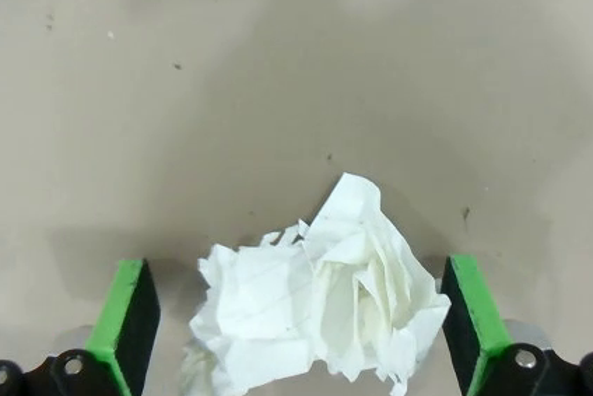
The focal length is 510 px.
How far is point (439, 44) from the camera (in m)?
0.123
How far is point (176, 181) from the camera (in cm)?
13.3
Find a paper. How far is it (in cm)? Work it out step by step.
Position in the image: (334, 290)
Edge pixels: (206, 299), (434, 282)
Size in the image = sqrt((434 - 206)^2 + (299 - 282)^2) = 229 px
True size: about 5.8 cm
Depth = focal length * true size / size in the image = 510 * 5.8 / 229 = 12.9 cm
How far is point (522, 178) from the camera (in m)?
0.139
